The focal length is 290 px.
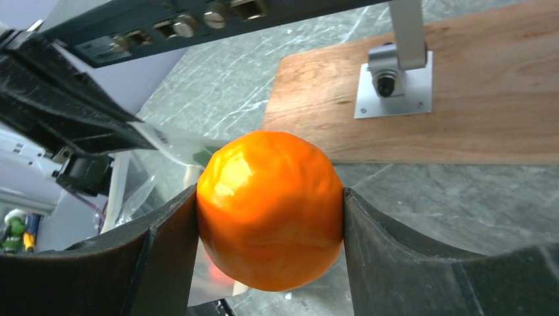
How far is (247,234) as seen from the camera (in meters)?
0.115

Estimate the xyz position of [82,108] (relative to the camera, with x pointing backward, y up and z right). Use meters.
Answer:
(-0.222, 0.037, -0.159)

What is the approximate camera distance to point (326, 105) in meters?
0.449

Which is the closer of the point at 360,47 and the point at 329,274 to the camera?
the point at 329,274

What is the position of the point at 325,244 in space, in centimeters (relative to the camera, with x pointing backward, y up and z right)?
(-12.7, -3.9, 1.8)

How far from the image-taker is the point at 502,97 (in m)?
0.322

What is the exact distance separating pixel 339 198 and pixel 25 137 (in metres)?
0.259

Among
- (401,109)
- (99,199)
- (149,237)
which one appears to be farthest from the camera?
(99,199)

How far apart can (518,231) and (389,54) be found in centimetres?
23.0

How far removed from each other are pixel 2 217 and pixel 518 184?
1.264 meters

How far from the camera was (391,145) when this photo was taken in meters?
0.366

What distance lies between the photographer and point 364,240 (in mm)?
105

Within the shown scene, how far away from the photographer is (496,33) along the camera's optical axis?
357 mm

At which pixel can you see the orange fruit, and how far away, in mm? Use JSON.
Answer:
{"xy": [270, 211], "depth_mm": 115}

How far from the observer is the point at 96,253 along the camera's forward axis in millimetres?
63

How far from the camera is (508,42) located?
34.5 centimetres

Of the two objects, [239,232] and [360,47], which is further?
[360,47]

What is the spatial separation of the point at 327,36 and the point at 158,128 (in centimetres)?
40.2
